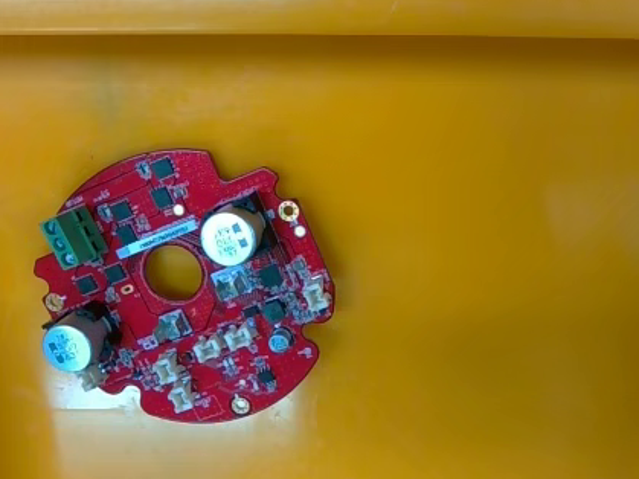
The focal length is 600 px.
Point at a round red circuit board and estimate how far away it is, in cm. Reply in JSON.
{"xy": [185, 284], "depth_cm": 19.2}
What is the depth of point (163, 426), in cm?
22.6
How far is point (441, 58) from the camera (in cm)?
16.6
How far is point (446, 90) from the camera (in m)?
0.170
